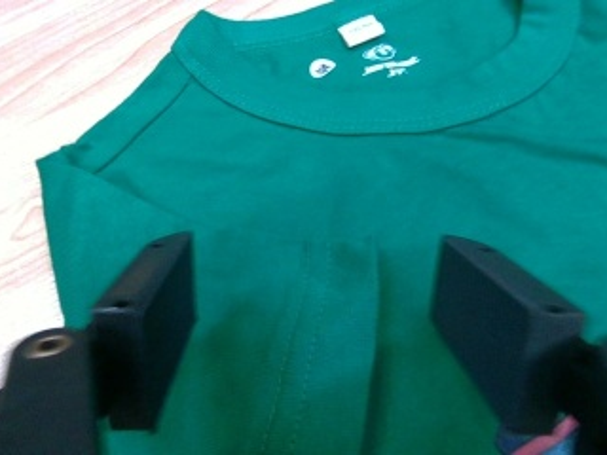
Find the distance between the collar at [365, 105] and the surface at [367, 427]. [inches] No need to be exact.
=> About 4in
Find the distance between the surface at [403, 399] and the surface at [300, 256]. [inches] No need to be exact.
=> About 2in
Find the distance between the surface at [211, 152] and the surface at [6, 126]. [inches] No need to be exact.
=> About 4in
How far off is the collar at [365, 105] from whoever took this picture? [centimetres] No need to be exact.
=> About 15cm
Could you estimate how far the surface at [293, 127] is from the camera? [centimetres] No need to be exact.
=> About 14cm
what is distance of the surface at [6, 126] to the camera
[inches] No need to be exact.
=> About 6in
